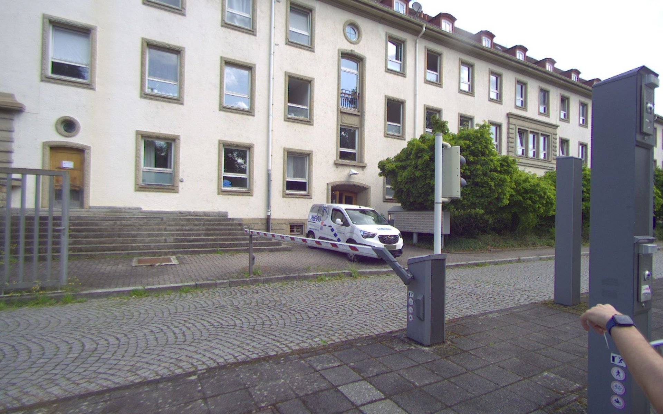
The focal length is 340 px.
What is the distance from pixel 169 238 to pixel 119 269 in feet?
9.25

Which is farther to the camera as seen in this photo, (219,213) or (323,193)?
(323,193)

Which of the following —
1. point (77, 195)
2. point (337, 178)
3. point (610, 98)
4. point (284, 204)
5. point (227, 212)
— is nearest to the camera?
point (610, 98)

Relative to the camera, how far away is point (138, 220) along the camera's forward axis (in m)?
11.3

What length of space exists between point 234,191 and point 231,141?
2106 millimetres

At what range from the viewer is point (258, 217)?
1544cm

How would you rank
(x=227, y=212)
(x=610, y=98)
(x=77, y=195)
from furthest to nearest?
(x=227, y=212) → (x=77, y=195) → (x=610, y=98)

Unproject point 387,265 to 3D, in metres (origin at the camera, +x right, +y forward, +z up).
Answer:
(1.63, 10.44, -1.65)

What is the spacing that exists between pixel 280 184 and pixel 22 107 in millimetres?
9426

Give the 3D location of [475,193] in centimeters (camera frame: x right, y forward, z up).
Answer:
(576, 1385, 63)

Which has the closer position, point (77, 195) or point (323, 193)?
point (77, 195)

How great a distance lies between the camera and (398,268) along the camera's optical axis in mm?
10383

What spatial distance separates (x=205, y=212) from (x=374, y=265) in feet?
26.0

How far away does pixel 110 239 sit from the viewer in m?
10.2

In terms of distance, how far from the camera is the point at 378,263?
1048 cm

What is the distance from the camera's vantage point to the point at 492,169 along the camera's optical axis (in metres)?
14.5

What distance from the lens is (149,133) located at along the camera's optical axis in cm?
1338

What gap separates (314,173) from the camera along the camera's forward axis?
55.5 feet

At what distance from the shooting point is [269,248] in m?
12.0

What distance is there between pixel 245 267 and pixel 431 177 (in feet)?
20.2

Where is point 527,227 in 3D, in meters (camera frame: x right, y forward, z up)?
(11.57, 20.28, -1.01)

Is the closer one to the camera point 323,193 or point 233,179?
point 323,193

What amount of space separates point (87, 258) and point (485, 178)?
1369 centimetres
